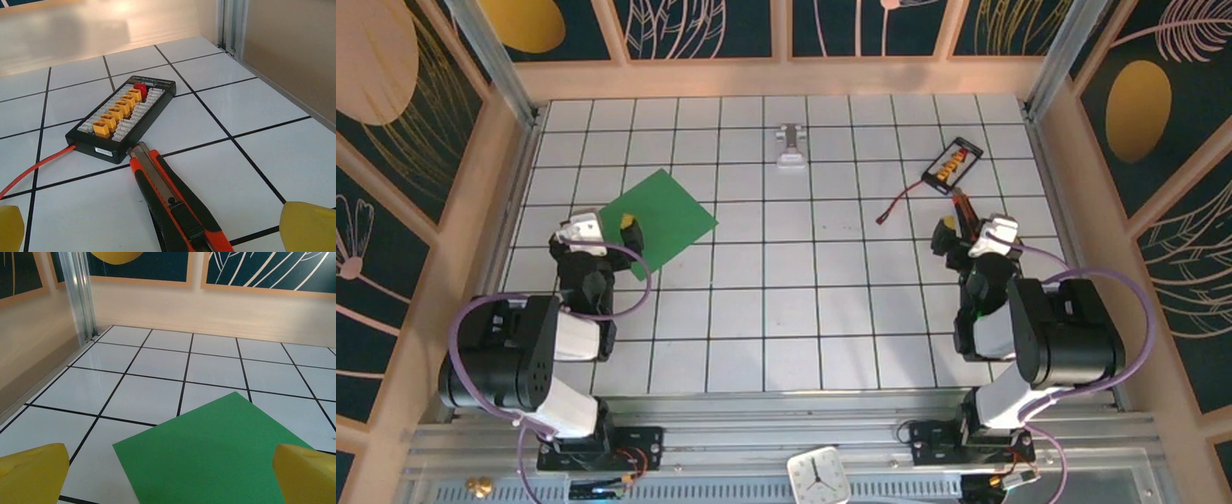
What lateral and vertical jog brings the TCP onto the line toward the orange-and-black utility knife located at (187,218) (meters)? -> right 0.03 m and down 0.07 m
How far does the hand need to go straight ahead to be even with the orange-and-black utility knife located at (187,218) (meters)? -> 0.06 m
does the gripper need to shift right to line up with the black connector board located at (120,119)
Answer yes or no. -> no
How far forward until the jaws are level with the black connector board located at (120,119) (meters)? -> 0.19 m
